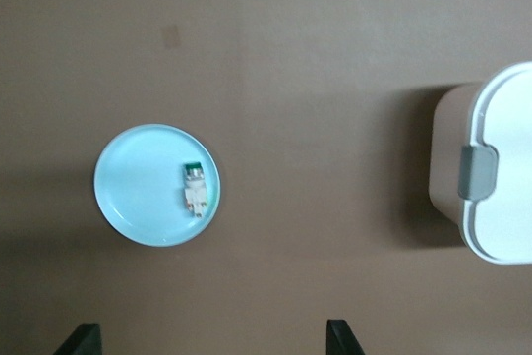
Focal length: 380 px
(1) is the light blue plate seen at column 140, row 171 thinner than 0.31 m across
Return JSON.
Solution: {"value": true}
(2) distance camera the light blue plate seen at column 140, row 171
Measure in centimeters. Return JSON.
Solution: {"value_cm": 56.9}
